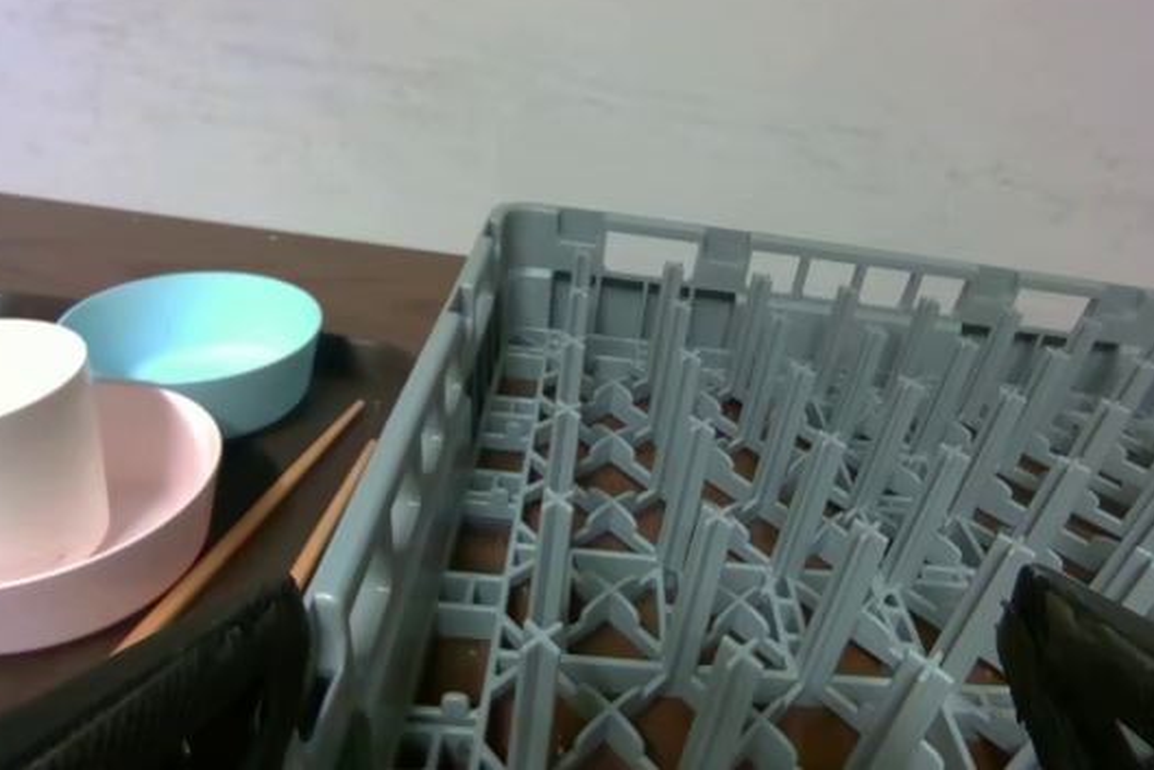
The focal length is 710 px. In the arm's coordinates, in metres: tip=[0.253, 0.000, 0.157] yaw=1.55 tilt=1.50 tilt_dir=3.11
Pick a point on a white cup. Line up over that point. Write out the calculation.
White cup: at (16, 443)
Going straight down, the gripper lands: below the image
Offset right in the image: about -0.193 m
Offset up in the image: about 0.118 m
Image right, in the arm's axes = (cos(yaw), sin(yaw)) = (cos(1.55), sin(1.55)) = (0.021, 1.000)
Image up, in the arm's axes = (-sin(yaw), cos(yaw)) = (-1.000, 0.021)
Move = offset right * image right + offset up * image up = -0.193 * (0.021, 1.000) + 0.118 * (-1.000, 0.021) = (-0.122, -0.191) m
Target = tip + move = (0.253, 0.000) + (-0.122, -0.191) = (0.131, -0.191) m
Distance to move = sqrt((-0.122)^2 + (-0.191)^2) = 0.227 m
Lined up to begin with (within 0.02 m)? 0.227 >= 0.02, so no
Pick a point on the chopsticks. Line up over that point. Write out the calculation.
Chopsticks: at (262, 504)
Going straight down, the gripper lands: below the image
Offset right in the image: about -0.158 m
Offset up in the image: about 0.186 m
Image right, in the arm's axes = (cos(yaw), sin(yaw)) = (cos(1.55), sin(1.55)) = (0.021, 1.000)
Image up, in the arm's axes = (-sin(yaw), cos(yaw)) = (-1.000, 0.021)
Move = offset right * image right + offset up * image up = -0.158 * (0.021, 1.000) + 0.186 * (-1.000, 0.021) = (-0.189, -0.154) m
Target = tip + move = (0.253, 0.000) + (-0.189, -0.154) = (0.064, -0.154) m
Distance to move = sqrt((-0.189)^2 + (-0.154)^2) = 0.244 m
Lined up to begin with (within 0.02 m)? 0.244 >= 0.02, so no
